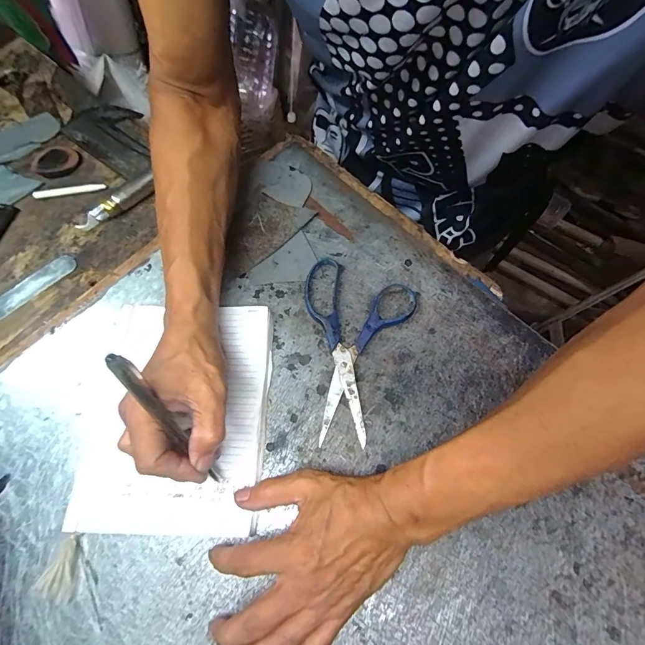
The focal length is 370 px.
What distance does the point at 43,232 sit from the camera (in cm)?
44.2

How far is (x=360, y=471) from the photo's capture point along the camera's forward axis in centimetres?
31.4

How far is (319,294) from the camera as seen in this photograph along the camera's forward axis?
1.231 ft

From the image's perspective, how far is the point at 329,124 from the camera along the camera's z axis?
1.639 feet

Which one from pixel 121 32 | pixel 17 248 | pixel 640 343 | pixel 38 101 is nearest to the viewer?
pixel 640 343

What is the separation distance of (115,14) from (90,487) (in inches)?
78.40

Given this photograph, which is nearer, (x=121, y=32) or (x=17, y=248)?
(x=17, y=248)

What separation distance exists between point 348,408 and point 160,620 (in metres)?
0.215

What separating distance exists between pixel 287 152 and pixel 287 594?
0.429m

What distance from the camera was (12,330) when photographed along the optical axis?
0.394 meters

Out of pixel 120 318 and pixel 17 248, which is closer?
pixel 120 318

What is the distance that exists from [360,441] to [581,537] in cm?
18.8

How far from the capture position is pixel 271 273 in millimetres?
384

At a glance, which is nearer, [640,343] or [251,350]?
[640,343]

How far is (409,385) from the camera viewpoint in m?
0.342

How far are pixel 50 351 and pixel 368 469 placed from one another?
12.77 inches

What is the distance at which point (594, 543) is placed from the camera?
0.291 metres

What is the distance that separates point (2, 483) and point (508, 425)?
404 mm

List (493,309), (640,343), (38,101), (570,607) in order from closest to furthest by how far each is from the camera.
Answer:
(640,343) < (570,607) < (493,309) < (38,101)

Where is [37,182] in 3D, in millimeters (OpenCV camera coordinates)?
(-364, -179, 468)

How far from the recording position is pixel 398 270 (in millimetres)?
383

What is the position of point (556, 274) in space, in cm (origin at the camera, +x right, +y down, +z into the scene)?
(90.1, -18.3, 140.9)

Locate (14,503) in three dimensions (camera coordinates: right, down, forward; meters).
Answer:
(-0.259, 0.153, 0.309)
